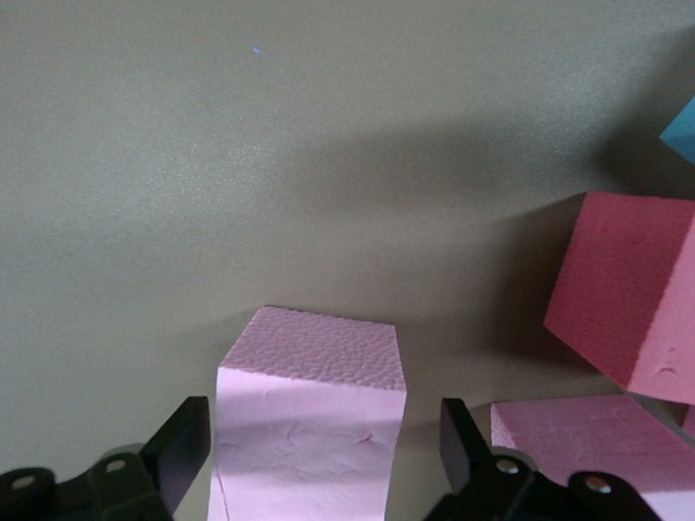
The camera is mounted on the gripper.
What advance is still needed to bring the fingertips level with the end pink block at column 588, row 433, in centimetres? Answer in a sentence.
The approach-axis offset between the TCP and the end pink block at column 588, row 433 is 0.6 centimeters.

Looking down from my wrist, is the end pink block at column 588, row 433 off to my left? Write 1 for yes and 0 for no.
0

